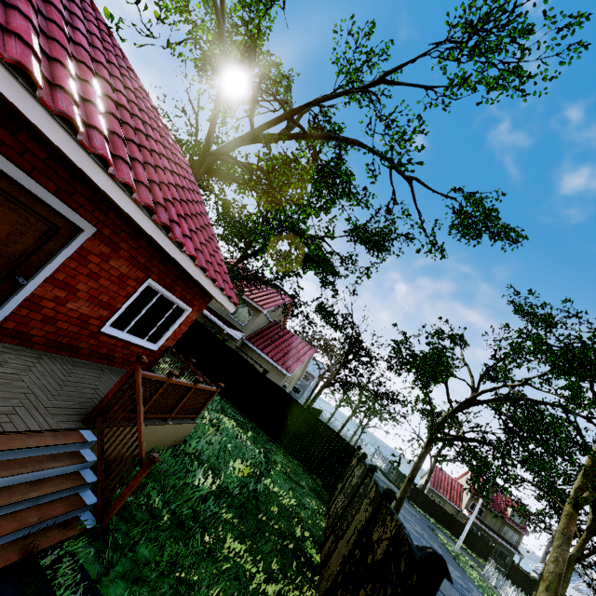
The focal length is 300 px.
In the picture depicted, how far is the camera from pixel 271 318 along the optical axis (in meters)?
29.6

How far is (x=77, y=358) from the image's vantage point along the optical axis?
19.6ft

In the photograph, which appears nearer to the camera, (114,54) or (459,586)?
(114,54)

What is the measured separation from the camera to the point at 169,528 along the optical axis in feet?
15.8

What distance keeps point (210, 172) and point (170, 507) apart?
1712 centimetres

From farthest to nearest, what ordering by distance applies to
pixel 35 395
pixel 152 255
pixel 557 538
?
pixel 557 538
pixel 152 255
pixel 35 395

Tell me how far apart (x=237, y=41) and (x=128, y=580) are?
1254cm

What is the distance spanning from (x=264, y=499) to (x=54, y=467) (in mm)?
6312

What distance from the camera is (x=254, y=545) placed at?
240 inches

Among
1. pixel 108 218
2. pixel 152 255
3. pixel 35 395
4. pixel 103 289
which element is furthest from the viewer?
pixel 152 255

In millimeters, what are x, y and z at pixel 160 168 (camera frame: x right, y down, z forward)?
(-2919, -2760, 6332)

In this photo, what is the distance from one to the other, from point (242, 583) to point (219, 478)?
2.91m

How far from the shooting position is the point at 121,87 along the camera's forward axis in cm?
588

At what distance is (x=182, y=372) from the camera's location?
795cm

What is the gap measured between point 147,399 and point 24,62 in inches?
185

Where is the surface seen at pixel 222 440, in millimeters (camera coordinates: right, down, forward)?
(-2467, 4647, 9688)

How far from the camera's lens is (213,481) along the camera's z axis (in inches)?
283

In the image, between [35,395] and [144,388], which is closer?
[35,395]

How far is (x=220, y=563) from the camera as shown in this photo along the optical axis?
4750 mm

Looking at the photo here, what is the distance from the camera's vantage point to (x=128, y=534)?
13.7ft

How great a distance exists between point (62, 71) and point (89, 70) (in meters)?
1.23

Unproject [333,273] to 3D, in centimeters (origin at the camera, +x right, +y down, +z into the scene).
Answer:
(219, -150, 1817)

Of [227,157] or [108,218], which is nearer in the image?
[108,218]
